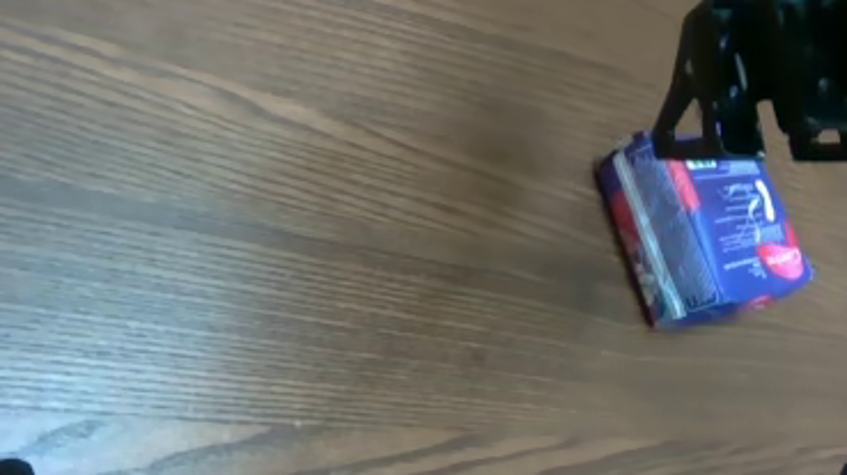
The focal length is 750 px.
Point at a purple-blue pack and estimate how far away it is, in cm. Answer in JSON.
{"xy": [705, 232], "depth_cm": 44.9}
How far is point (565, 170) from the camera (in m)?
0.485
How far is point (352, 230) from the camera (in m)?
0.370
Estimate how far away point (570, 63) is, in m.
0.529
